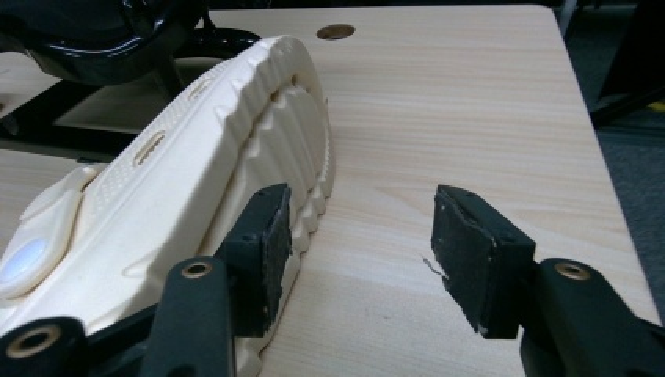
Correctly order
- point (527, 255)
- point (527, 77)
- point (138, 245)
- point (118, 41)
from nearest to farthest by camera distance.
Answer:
point (527, 255) < point (138, 245) < point (118, 41) < point (527, 77)

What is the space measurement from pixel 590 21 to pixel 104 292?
7.188 feet

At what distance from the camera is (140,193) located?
0.391 ft

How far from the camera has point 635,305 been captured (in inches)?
6.46

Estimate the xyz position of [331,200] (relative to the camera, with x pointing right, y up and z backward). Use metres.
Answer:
(0.000, -0.008, -0.234)

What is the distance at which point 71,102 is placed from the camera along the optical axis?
1.214 ft

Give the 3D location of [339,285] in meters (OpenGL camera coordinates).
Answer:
(0.004, -0.054, -0.190)

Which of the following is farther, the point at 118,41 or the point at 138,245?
the point at 118,41

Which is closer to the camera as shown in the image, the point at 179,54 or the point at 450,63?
the point at 450,63

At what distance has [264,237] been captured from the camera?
7.4 centimetres

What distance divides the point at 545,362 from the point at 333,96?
288mm

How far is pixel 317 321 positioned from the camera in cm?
17.7

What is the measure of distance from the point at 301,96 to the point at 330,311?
11.7cm

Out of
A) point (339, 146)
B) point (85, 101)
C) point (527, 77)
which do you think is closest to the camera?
point (339, 146)

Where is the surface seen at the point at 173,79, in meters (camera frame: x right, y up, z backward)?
(-0.101, 0.069, -0.216)

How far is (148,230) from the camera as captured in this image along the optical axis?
0.108m

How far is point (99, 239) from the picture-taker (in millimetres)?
111

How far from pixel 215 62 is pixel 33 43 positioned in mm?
216

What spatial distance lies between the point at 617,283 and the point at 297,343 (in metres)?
0.165

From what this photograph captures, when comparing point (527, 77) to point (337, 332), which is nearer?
point (337, 332)

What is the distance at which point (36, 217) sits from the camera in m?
0.128

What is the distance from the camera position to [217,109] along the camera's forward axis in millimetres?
136

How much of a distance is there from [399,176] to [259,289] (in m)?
0.183
